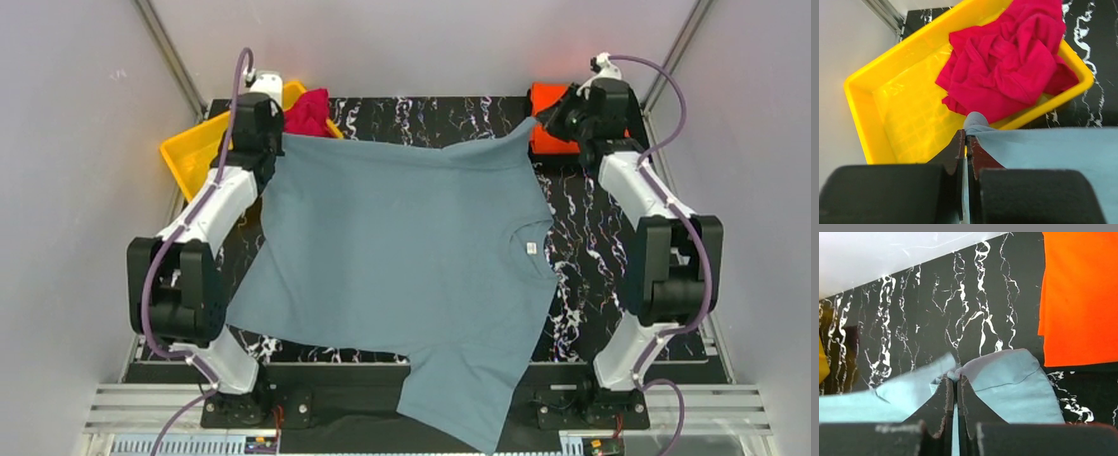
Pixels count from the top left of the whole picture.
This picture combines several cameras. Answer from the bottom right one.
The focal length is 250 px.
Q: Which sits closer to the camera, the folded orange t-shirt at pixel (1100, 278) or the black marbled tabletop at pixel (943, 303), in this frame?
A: the folded orange t-shirt
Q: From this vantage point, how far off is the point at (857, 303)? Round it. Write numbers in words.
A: fifty-three centimetres
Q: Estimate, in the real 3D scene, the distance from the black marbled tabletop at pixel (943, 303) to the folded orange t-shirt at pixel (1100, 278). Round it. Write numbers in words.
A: twenty-four centimetres
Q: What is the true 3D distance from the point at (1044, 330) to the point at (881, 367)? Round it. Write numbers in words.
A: thirty-one centimetres
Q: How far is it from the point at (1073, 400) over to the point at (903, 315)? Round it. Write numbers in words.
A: thirty-two centimetres
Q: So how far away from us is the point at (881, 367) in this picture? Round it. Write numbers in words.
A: forty-five centimetres
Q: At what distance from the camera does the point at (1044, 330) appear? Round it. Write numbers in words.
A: twenty-eight centimetres
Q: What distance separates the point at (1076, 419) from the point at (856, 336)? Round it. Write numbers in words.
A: forty-four centimetres
